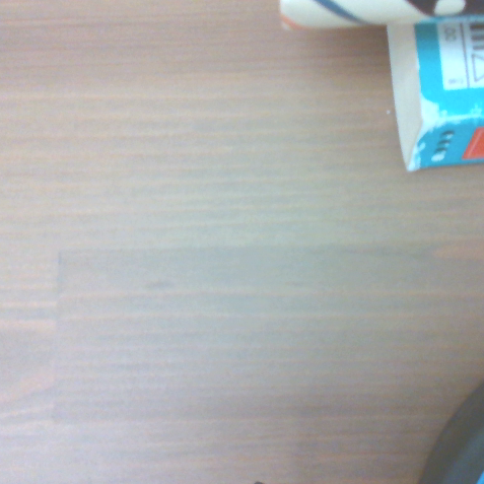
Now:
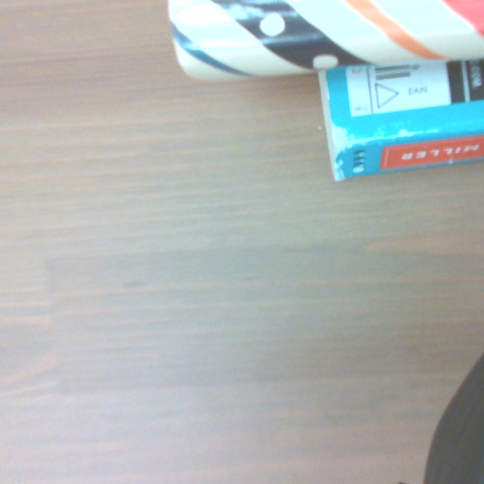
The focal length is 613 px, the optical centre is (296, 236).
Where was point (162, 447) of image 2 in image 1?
out of view
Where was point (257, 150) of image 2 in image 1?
[311, 134]
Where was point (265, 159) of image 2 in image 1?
[320, 145]
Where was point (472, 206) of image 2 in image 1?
out of view
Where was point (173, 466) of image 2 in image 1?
out of view
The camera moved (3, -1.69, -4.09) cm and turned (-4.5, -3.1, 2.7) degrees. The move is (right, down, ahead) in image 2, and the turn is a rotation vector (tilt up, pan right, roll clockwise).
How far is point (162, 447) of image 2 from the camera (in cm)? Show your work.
Match in image 1: out of view, so can't triangulate
Depth ≈ 25.1 cm
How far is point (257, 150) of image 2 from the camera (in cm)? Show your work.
Match in image 1: (311, 134)
Lens distortion: small
With the camera's turn undone = (311, 134) rotated by (4.5, 3.1, -2.7) degrees = (339, 82)
Disparity in x = 339 - 257 = 82 px
Pixels from centre = 339 - 296 = 43 px
Depth = (focal length × move right - pixels from centre × move ahead) / disparity = (613 × 3 - 43 × (-4.09)) / 82 = (1839 - (-175.87)) / 82 = 2014.87 / 82 = 24.6 cm
